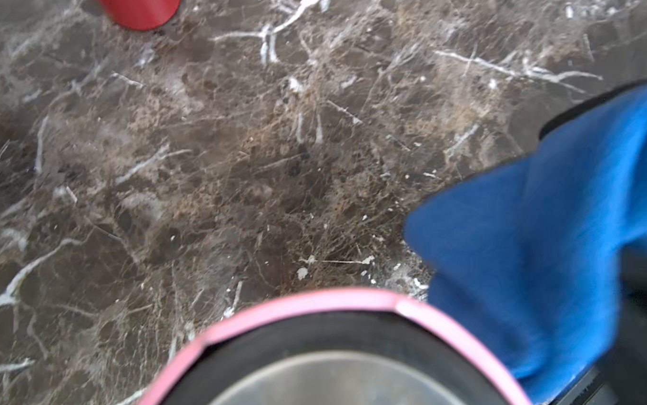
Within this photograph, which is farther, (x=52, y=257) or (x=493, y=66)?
(x=493, y=66)

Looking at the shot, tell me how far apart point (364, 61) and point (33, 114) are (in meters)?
0.267

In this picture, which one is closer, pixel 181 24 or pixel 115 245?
pixel 115 245

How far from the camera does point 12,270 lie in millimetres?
235

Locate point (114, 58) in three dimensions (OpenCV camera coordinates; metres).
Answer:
(-0.167, -0.107, 0.264)

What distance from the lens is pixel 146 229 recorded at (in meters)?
0.250

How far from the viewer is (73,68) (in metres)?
0.259

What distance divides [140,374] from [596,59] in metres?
0.489

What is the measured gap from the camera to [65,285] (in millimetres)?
238

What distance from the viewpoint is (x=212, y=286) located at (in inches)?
9.87

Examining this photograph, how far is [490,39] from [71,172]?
1.238ft

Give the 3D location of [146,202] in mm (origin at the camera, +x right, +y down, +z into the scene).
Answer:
(-139, 1, 253)

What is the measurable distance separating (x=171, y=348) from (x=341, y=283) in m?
0.140

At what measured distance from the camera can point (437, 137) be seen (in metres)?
0.291

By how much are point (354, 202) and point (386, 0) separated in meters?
0.176

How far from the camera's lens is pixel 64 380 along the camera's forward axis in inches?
9.03

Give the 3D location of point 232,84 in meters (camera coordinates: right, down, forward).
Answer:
(-0.075, -0.091, 0.274)

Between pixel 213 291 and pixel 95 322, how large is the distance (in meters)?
0.087

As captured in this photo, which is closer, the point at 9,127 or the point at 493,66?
the point at 9,127

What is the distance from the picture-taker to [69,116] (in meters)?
0.254

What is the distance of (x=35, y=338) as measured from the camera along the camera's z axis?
0.231 m
